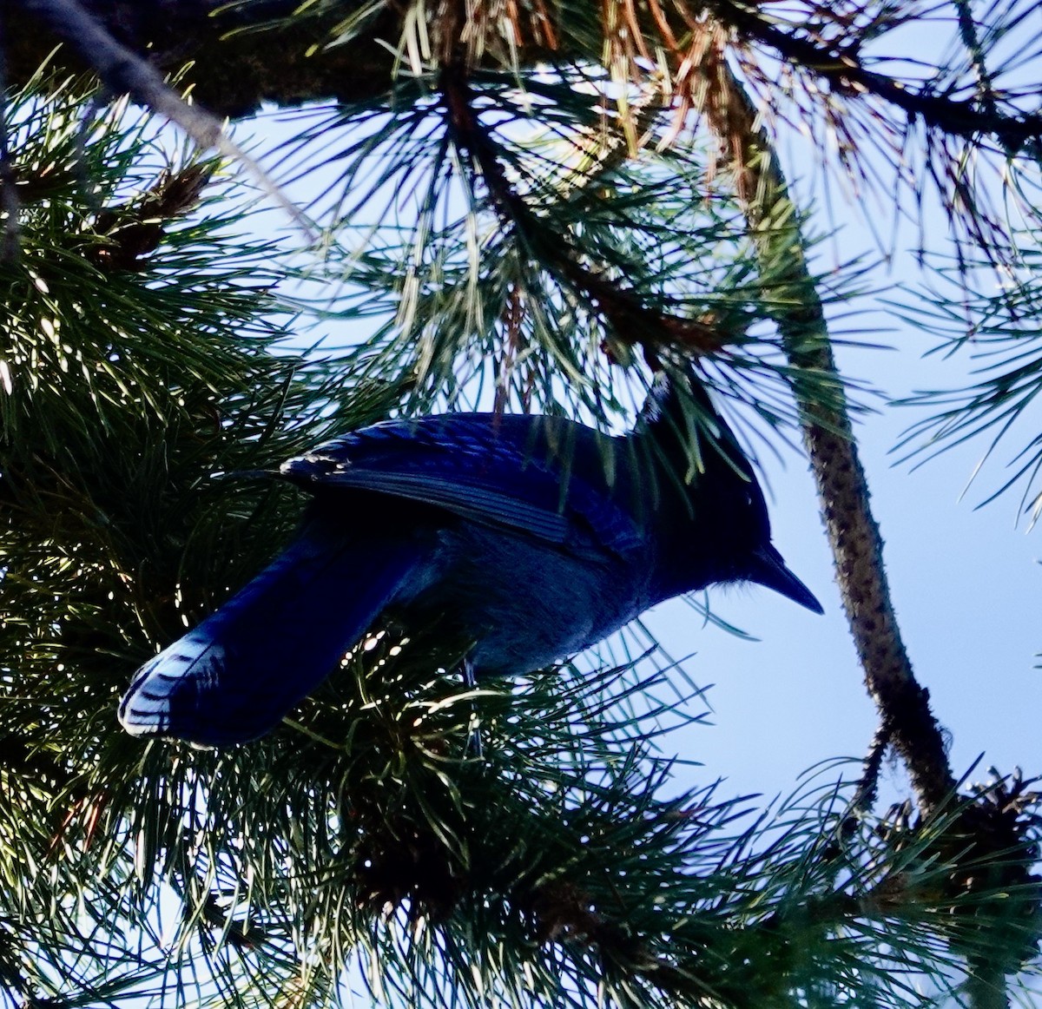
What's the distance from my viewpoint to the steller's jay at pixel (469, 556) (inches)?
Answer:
approx. 34.3 in
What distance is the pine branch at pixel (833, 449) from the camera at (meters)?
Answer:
approx. 0.922 m
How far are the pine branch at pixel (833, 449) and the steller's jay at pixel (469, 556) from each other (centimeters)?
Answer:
approx. 16.4 cm
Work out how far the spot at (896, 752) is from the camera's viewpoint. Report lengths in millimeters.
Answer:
approx. 921 mm
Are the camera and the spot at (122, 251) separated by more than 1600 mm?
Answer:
no
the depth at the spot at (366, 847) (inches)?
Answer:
approx. 29.0 in
